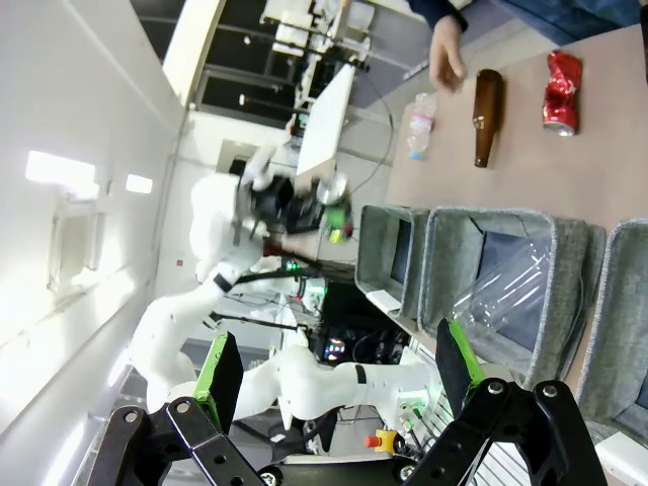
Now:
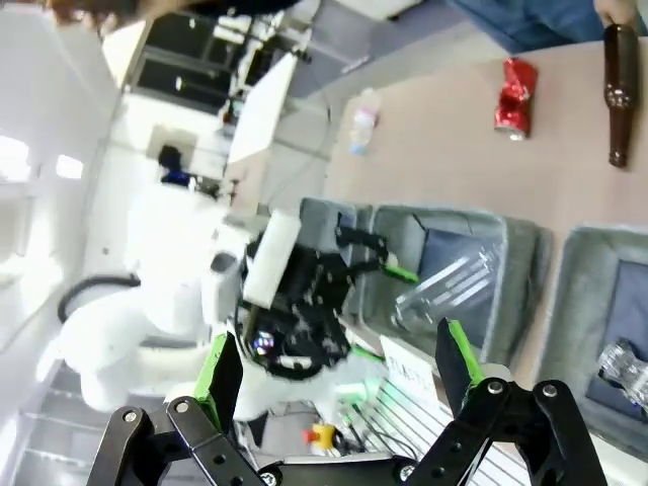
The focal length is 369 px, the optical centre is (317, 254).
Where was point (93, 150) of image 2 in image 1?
[163, 166]
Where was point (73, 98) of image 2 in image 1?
[138, 117]
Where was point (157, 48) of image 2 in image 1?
[218, 65]
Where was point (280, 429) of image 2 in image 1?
[349, 435]
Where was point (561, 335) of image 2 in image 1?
[611, 338]
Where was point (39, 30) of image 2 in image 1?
[97, 53]
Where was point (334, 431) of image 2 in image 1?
[396, 436]
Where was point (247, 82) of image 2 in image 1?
[311, 94]
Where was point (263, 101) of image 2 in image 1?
[325, 112]
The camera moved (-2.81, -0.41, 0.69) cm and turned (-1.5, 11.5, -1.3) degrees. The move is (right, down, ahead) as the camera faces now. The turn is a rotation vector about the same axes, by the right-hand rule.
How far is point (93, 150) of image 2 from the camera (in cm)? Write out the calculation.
Same point in image 1: (163, 166)
Lens distortion: too large to triangulate
Estimated depth: about 392.7 cm
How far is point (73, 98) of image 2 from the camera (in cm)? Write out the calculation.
Same point in image 1: (138, 117)
Lens distortion: too large to triangulate
Estimated depth: about 296.3 cm
